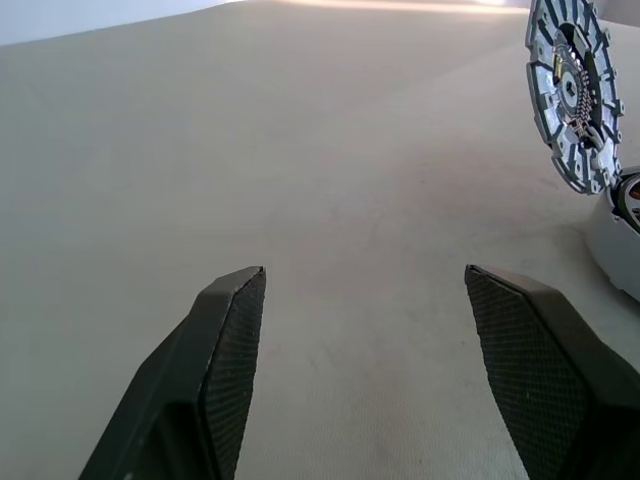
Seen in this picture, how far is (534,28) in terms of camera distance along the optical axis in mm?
151

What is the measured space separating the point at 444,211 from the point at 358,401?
0.123 m

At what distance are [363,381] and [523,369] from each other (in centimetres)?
7.7

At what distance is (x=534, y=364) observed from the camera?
0.231ft

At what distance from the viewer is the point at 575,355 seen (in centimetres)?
6.3

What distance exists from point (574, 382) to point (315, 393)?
95 mm

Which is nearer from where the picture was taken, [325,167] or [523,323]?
[523,323]

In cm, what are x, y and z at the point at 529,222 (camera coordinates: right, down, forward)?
(11.3, -0.9, 21.6)

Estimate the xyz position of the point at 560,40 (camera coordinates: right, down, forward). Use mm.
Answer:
(97, -81, 160)

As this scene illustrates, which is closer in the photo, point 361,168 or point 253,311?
point 253,311

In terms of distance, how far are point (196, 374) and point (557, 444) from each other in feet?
0.194

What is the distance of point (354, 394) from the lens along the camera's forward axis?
13.9 centimetres

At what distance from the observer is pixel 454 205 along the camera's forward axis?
0.226m

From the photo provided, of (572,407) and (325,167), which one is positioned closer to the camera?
(572,407)

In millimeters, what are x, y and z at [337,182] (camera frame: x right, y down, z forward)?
(11, -34, 240)

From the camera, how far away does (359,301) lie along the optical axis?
0.172 meters

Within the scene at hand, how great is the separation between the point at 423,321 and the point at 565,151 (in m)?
0.088

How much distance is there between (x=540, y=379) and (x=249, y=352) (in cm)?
5.5

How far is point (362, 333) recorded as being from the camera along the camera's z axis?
159 mm

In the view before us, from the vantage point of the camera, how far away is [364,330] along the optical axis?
160mm

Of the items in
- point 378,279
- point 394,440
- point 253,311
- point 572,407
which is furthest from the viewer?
point 378,279

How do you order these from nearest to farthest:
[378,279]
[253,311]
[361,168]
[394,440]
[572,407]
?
1. [572,407]
2. [253,311]
3. [394,440]
4. [378,279]
5. [361,168]

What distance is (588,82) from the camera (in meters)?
0.172
